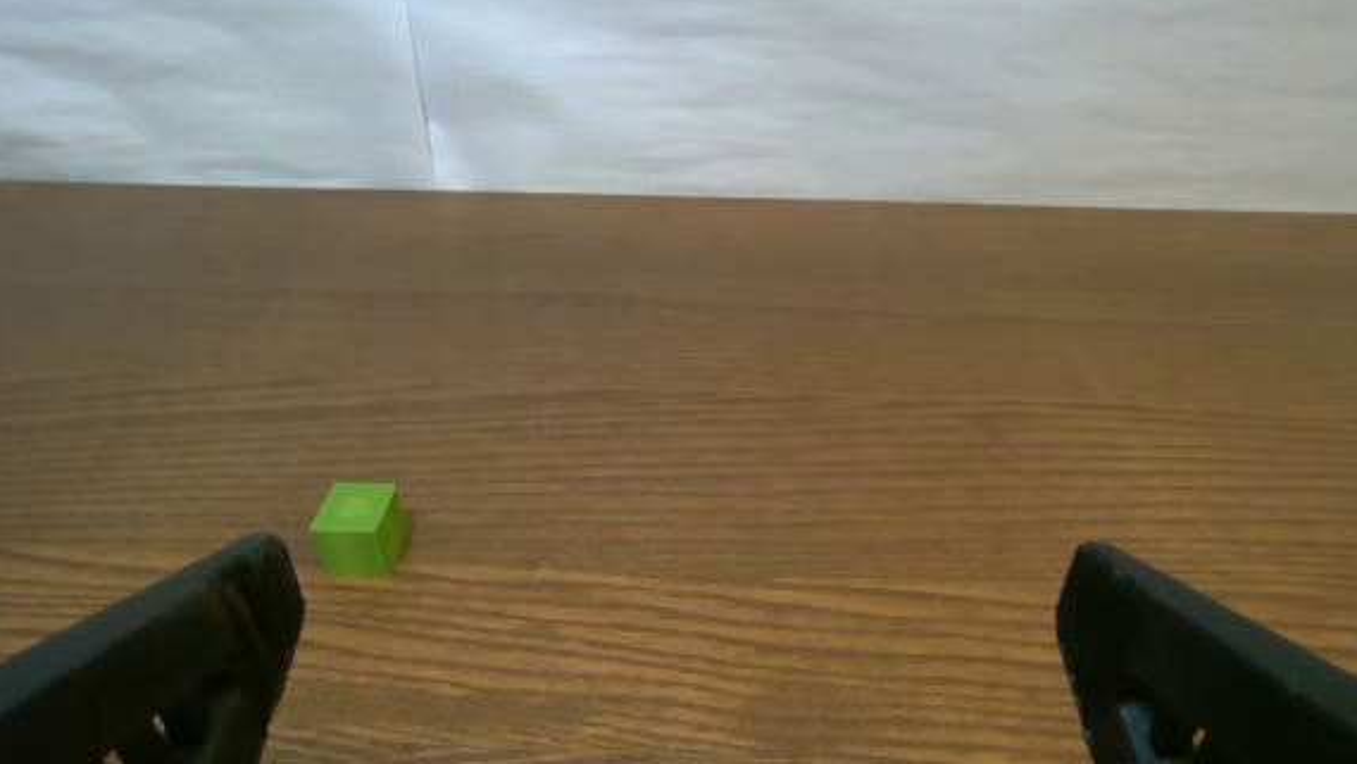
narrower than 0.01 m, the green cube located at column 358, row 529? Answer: no
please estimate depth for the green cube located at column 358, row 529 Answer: Its depth is about 295 mm.
